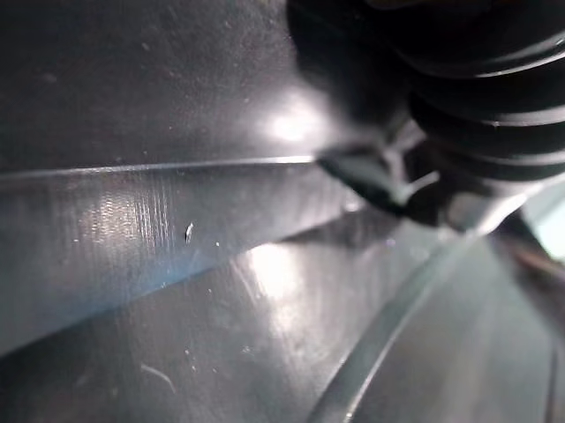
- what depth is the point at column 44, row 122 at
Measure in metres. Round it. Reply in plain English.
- Close to 0.08 m.
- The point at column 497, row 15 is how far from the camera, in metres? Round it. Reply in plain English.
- The camera is 0.09 m from the point at column 497, row 15.
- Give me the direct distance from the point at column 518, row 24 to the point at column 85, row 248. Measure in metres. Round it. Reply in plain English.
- Best guess: 0.16 m.
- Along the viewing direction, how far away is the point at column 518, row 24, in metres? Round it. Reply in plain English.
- About 0.08 m from the camera.
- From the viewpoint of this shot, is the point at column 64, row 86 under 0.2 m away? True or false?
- True.
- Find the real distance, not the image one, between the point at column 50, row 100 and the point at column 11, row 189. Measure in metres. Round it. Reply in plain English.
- Roughly 0.03 m.
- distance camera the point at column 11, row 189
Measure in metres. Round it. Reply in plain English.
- I'd say 0.08 m.
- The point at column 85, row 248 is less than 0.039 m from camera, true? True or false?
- False.
